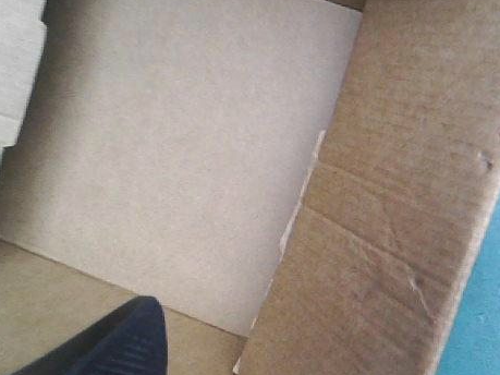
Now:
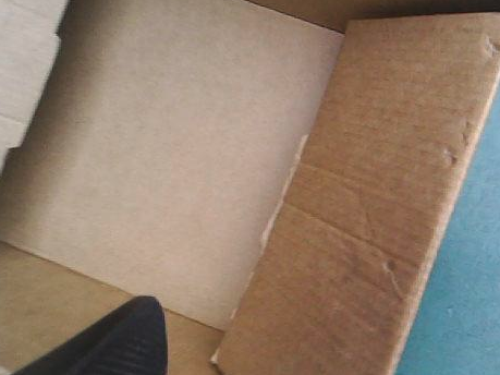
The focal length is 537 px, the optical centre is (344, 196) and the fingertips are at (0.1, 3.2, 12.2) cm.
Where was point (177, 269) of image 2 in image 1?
[191, 272]
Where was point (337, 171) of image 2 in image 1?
[358, 173]
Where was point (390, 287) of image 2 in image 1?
[418, 306]
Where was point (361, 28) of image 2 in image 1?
[380, 7]
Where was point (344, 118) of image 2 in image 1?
[364, 112]
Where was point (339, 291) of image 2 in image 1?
[363, 307]
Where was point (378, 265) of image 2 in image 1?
[405, 281]
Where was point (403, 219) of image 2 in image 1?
[432, 231]
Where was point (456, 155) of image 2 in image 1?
[493, 160]
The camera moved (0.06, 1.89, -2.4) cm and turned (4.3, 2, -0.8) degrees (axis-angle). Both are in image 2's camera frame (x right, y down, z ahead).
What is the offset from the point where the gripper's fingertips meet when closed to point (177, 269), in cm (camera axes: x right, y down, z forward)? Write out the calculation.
Match in image 1: (191, 272)
Lens distortion: small
With the camera's turn undone = (191, 272) rotated by (-4.3, -2, 0.8) degrees = (167, 312)
Parallax in y = 312 - 269 = 43 px
Pixels from centre = 312 - 196 = 116 px
Depth = (focal length × move down - pixels from centre × move ahead) / parallax = (537 × 1.89 - 116 × (-2.4)) / 43 = (1014.93 - (-278.4)) / 43 = 1293.33 / 43 = 30.1 cm
Right of the camera = (x - centre x) × depth / focal length = (177 - 344) × 30.1 / 537 = -9.4 cm
Down from the camera = (y - centre y) × depth / focal length = (269 - 196) × 30.1 / 537 = 4.1 cm
From the fingertips = (right, down, depth) - fingertips = (-9.4, 4.1, 30.1) - (0.1, 3.2, 12.2) = (-9.5, 0.9, 17.9) cm
Would the fingertips close on that exact spot? no
